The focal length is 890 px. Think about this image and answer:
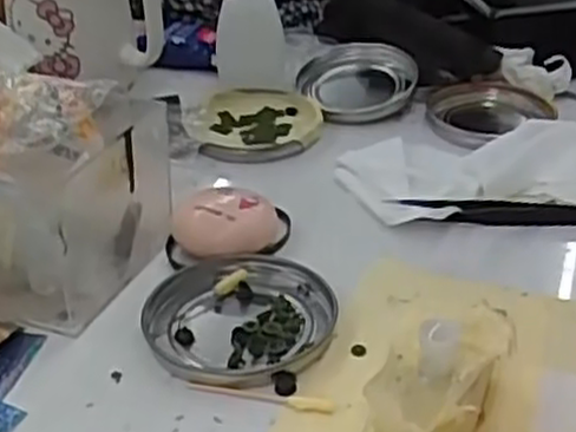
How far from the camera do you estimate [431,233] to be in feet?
1.436

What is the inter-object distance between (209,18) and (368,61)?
141mm

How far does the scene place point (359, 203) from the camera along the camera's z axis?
466 millimetres

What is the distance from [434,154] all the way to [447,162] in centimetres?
1.1

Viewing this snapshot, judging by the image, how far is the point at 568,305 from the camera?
38.2cm

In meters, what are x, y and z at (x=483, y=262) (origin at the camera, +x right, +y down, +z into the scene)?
(0.096, 0.023, 0.429)

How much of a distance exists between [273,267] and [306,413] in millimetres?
91

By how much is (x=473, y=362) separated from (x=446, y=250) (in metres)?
0.131

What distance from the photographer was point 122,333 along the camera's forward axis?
0.376m

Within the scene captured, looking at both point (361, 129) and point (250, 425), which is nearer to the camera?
point (250, 425)

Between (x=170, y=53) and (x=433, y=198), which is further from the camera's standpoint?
(x=170, y=53)

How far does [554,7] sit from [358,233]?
0.265 m

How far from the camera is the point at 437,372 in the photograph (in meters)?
0.299

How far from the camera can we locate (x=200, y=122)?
1.782 feet

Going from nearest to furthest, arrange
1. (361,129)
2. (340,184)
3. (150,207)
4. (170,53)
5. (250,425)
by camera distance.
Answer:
(250,425)
(150,207)
(340,184)
(361,129)
(170,53)

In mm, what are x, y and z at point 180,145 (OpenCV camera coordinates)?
(-61, -40, 510)

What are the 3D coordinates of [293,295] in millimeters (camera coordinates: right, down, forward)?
(3, 36, 399)

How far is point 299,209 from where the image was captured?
1.542 ft

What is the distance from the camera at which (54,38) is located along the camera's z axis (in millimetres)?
550

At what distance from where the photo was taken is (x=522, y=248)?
435 mm

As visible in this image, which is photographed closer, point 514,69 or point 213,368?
point 213,368

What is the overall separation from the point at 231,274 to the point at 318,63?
236 millimetres

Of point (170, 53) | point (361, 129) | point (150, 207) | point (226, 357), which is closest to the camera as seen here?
point (226, 357)
